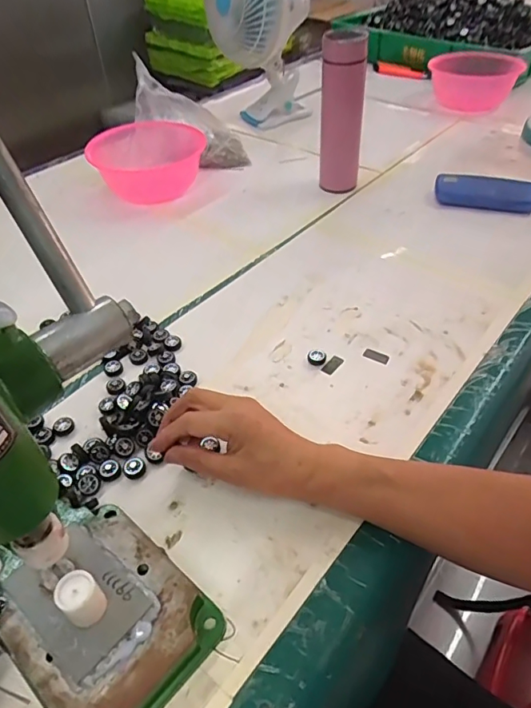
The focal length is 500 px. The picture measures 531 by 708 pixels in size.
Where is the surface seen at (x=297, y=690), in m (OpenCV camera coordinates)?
(0.022, 0.227, 0.338)

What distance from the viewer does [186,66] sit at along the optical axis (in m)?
2.084

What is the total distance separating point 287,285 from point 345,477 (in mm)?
303

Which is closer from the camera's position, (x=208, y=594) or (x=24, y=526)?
(x=24, y=526)

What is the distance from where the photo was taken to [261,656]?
13.81 inches

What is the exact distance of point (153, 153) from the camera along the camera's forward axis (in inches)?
36.73

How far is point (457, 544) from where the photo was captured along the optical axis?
1.230 ft

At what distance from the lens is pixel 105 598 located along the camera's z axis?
0.341m

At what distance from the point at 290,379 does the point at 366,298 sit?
16.6cm

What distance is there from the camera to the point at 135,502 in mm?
437

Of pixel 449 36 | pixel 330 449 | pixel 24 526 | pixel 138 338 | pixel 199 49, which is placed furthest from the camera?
pixel 199 49

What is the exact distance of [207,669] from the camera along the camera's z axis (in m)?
0.348

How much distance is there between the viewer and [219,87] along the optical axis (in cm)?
207.3

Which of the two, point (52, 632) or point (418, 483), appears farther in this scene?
point (418, 483)

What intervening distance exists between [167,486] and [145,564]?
0.085 meters

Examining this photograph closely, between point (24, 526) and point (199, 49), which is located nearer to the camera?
point (24, 526)

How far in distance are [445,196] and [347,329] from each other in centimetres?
34.8

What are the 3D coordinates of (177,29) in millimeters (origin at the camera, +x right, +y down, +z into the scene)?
(-358, -1312, 2030)

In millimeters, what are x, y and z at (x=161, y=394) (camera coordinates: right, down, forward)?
(-104, 40, 500)

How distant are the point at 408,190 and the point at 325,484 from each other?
584 mm

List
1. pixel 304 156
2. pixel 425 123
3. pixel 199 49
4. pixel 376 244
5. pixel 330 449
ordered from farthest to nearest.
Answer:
pixel 199 49 > pixel 425 123 > pixel 304 156 > pixel 376 244 > pixel 330 449

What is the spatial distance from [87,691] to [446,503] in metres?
0.274

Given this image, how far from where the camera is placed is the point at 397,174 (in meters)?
0.865
